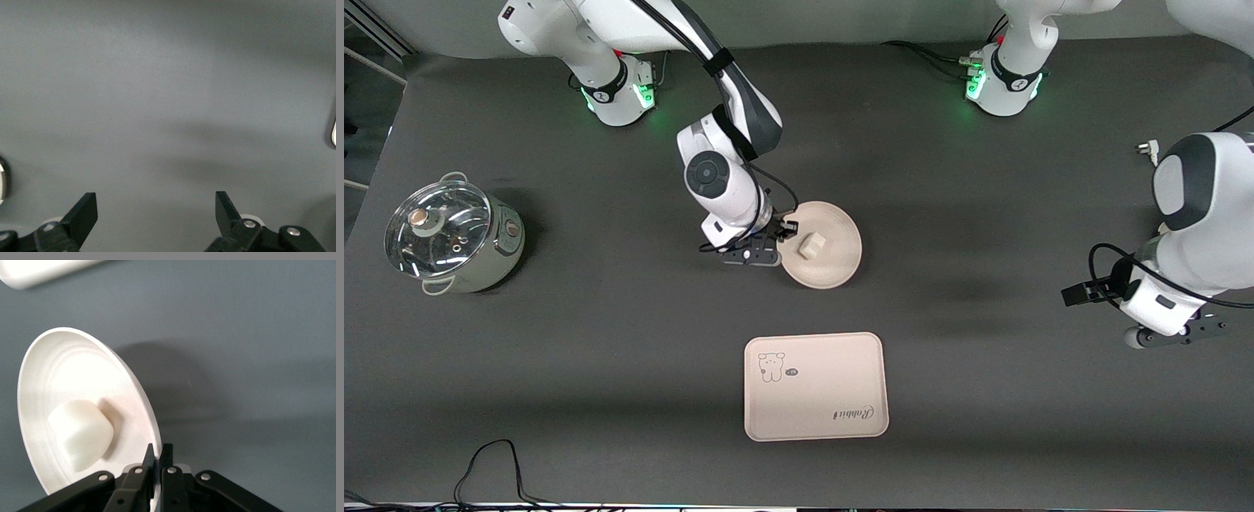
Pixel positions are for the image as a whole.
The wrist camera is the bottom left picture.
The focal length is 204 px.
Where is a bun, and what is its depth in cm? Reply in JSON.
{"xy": [81, 433], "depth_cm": 18.2}
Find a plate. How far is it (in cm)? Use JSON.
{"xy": [37, 365], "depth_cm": 19.2}
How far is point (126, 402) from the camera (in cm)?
18.8
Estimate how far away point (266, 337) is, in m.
0.232
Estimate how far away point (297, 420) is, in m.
0.250
